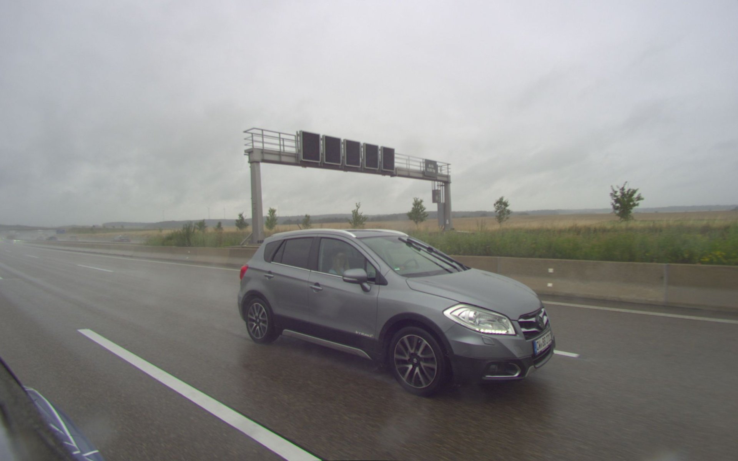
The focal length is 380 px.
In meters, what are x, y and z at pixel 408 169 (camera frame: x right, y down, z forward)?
(3.44, -4.36, 29.08)

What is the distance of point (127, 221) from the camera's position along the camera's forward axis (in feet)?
12.8

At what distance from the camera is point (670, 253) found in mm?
8403

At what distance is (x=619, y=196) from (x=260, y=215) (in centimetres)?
2706

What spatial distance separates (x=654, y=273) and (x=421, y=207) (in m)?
34.6

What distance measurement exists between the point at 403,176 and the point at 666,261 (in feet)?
71.8

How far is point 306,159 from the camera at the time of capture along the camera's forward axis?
70.6ft

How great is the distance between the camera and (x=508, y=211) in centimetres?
3646

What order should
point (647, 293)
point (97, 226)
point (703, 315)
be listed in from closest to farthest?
point (97, 226), point (703, 315), point (647, 293)

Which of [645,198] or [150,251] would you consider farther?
[645,198]

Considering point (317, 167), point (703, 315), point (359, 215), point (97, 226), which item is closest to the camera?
point (97, 226)

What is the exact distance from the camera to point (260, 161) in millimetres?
19375

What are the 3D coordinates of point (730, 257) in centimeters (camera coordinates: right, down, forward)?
(719, 53, 750)

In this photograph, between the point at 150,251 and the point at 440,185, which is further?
the point at 440,185

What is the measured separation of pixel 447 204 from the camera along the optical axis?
111 feet

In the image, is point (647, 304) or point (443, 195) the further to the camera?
point (443, 195)

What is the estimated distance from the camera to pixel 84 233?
3847 millimetres

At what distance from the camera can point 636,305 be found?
8088 millimetres

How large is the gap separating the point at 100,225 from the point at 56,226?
1.13 ft

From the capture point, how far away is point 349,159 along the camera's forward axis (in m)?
24.5

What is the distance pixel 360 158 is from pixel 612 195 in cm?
2091

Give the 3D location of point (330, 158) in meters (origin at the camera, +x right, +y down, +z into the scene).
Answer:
(-1.94, -4.03, 22.61)

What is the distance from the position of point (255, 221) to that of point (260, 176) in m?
2.29
